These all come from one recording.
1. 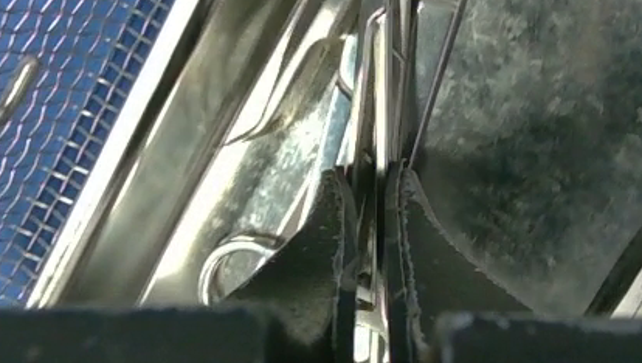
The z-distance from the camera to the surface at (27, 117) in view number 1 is 15.8 centimetres.
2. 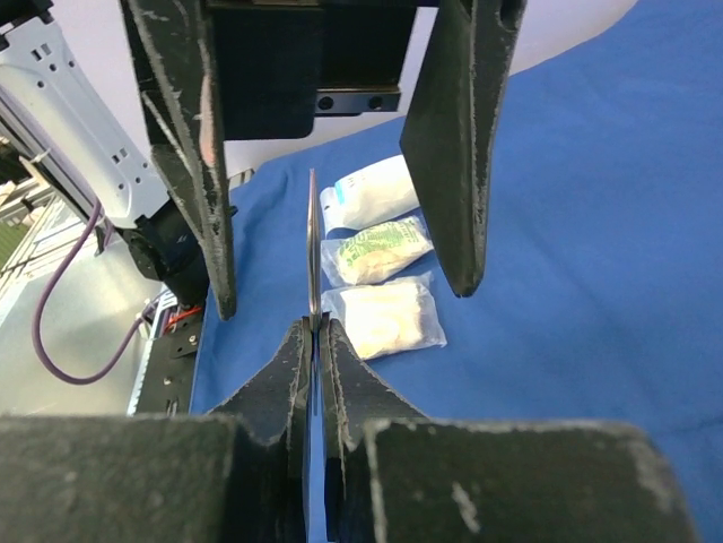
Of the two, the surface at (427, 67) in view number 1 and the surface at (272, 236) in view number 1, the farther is the surface at (272, 236) in view number 1.
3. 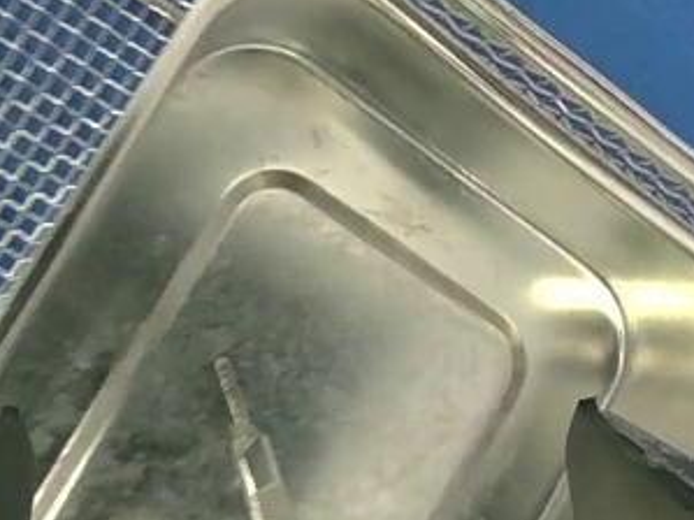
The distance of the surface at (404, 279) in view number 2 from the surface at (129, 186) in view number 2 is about 28.7 centimetres.
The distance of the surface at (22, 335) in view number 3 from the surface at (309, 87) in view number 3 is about 9.0 centimetres.
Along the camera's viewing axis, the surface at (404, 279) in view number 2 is 47.1 centimetres out.
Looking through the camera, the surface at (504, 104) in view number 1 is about 14.5 centimetres away.
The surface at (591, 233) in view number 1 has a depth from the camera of 14.8 centimetres.
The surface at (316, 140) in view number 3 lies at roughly 24.9 centimetres from the camera.
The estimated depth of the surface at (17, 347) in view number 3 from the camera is 22.6 centimetres.
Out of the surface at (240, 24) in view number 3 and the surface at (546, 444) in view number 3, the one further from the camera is the surface at (546, 444) in view number 3.
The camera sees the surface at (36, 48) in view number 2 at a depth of 38.1 centimetres.
